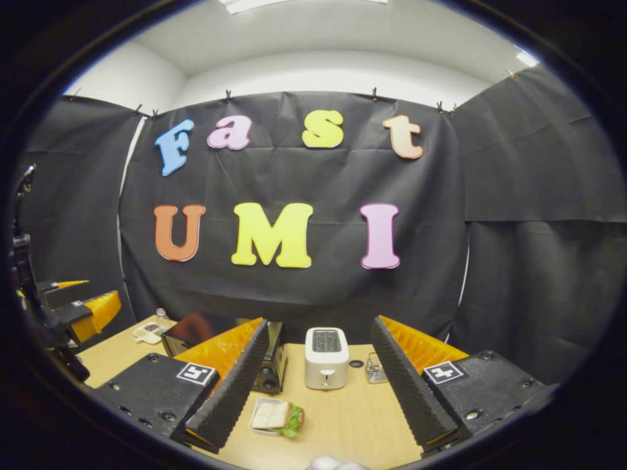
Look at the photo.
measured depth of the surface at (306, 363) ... 0.443 m
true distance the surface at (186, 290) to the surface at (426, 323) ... 1.129 m
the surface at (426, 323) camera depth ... 0.784 m
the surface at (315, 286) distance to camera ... 0.827 m
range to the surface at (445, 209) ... 0.812 m
